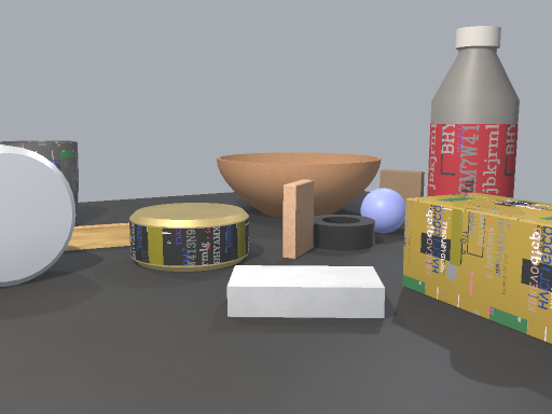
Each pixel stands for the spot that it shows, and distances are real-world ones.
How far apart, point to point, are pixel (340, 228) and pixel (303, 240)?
Approx. 3.3 cm
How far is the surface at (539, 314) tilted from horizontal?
Approx. 90 deg
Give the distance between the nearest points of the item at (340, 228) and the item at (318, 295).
Approx. 11.4 cm
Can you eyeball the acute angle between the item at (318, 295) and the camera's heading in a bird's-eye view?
Approx. 89 deg
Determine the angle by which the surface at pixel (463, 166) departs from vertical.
Approx. 0 deg
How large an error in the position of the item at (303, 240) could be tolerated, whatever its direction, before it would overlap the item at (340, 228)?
Approx. 0.4 cm
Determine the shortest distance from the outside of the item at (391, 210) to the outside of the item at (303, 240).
Approx. 7.1 cm
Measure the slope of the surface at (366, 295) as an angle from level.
Approx. 90 deg
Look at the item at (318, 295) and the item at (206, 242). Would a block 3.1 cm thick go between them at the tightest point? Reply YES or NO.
YES
